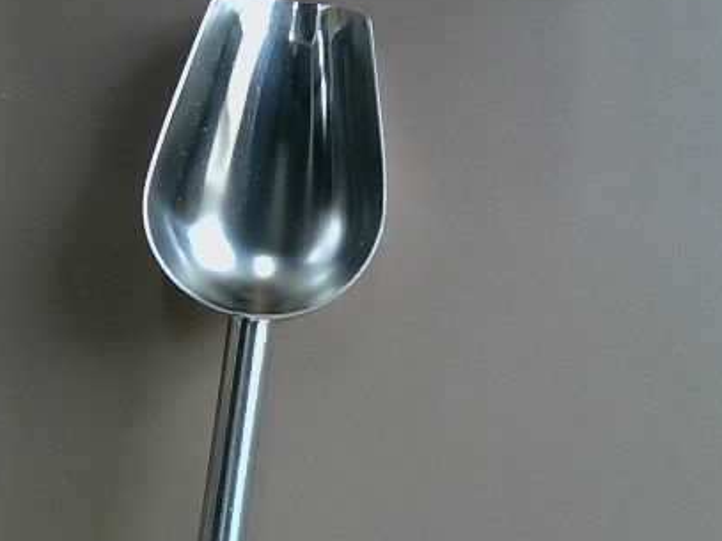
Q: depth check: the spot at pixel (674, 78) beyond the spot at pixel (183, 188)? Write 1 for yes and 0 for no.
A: 1
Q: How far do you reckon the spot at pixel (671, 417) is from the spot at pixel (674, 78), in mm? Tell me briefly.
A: That's roughly 153 mm.
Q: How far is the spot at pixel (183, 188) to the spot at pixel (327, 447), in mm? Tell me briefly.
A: They're about 133 mm apart.
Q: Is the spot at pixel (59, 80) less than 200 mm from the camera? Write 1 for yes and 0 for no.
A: 0
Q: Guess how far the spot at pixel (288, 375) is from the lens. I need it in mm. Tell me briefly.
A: 368 mm.
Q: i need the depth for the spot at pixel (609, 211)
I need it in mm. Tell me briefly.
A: Roughly 376 mm from the viewpoint.
